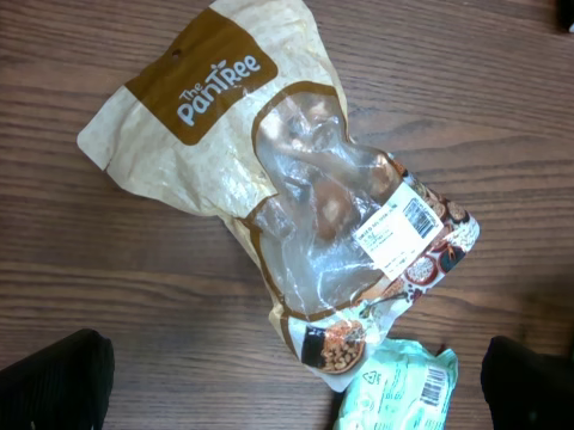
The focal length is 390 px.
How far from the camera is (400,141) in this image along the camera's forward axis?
0.266m

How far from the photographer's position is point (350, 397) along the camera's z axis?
9.91 inches

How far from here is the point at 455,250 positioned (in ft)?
0.808

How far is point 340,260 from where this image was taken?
22.9 cm

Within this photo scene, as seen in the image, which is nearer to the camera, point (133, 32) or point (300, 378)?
point (133, 32)

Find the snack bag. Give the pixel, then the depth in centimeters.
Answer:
(305, 204), 23.0 centimeters

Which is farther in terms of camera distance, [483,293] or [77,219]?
[483,293]

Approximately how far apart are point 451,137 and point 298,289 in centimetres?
15.5

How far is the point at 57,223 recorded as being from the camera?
23.6 cm

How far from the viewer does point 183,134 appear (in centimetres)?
20.0

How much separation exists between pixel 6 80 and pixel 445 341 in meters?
0.333

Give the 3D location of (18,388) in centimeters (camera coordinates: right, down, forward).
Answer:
(-4.7, 3.0, 6.8)

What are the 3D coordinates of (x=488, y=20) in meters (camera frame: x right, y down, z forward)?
(0.142, -0.138, 0.270)

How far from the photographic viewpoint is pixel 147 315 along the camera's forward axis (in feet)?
0.816

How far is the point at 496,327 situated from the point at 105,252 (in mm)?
282

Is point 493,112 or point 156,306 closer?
point 156,306

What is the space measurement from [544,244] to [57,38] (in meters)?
0.360

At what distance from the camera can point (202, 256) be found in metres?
0.252
